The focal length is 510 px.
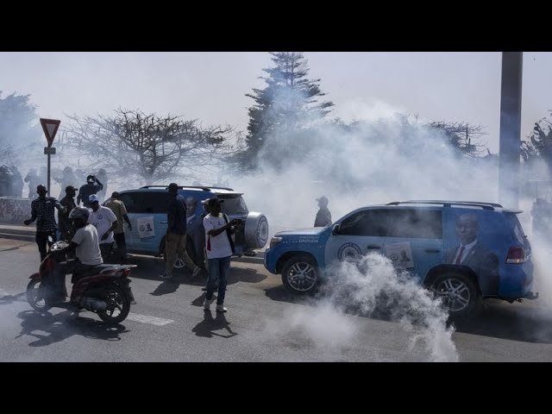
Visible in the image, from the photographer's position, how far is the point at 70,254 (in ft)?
22.8

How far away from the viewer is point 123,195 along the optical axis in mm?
11070

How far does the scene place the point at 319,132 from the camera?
85.5 feet

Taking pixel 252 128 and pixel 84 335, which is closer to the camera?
pixel 84 335

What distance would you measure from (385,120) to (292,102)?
36.0ft

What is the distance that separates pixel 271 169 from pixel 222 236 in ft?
64.9

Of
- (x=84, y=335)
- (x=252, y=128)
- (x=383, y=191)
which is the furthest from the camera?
(x=252, y=128)

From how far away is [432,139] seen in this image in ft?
64.3

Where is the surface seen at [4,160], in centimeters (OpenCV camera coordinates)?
(-1728, -294, 3219)

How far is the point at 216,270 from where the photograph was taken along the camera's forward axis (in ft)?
23.5

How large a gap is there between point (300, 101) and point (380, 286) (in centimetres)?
2457

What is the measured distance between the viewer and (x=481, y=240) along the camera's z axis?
23.0 feet

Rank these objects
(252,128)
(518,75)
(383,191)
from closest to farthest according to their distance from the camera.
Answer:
1. (518,75)
2. (383,191)
3. (252,128)

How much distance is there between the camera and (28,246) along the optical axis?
1372 centimetres

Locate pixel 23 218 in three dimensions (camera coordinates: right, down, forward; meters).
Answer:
(-8.92, 0.41, 17.86)

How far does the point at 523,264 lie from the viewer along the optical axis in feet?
22.4

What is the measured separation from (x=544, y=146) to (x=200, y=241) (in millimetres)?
14608

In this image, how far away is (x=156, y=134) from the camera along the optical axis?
738 inches

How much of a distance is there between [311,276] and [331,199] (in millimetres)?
12429

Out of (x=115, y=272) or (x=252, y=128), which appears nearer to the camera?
(x=115, y=272)

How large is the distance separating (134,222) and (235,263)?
2408 millimetres

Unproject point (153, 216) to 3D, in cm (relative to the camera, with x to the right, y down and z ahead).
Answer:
(-257, 21, 1063)

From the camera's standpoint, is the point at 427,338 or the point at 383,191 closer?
the point at 427,338
